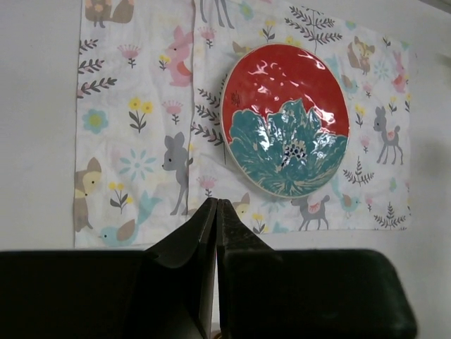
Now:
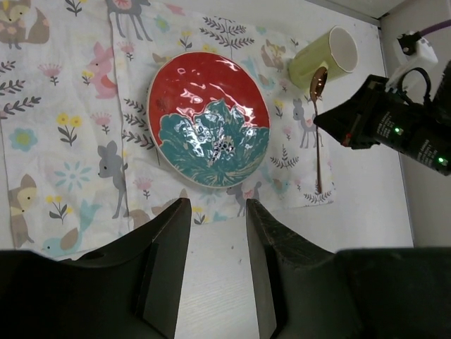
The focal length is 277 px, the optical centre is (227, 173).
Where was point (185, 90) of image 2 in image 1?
[262, 85]
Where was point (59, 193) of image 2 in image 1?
[122, 181]
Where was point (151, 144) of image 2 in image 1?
[220, 140]
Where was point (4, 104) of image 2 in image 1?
[82, 83]
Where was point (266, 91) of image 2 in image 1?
[348, 94]
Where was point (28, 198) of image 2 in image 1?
[92, 182]
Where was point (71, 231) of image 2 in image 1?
[128, 222]
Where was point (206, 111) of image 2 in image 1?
[281, 110]
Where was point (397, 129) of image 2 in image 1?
out of view
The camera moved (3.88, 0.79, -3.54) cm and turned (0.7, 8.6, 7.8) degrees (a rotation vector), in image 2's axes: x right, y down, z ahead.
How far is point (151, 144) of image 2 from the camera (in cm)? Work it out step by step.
Match in image 1: (220, 140)
Lens distortion: small
Corrected for the turn = (220, 140) rotated by (-0.7, -8.6, -7.8) degrees = (174, 147)
Parallax in x = 174 - 151 = 23 px
Pixels from centre = 174 - 227 = -53 px
Depth = (focal length · move right - pixels from centre · move ahead) / parallax = (277 · 3.88 - (-53) · (-3.54)) / 23 = (1074.76 - 187.62) / 23 = 887.14 / 23 = 38.6 cm
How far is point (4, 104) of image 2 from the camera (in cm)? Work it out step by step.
Match in image 1: (82, 83)
Lens distortion: small
Corrected for the turn = (82, 83) rotated by (-0.7, -8.6, -7.8) degrees = (13, 103)
Parallax in x = 13 - 4 = 9 px, too small to triangulate
Estimated depth ≈ 30.9 cm
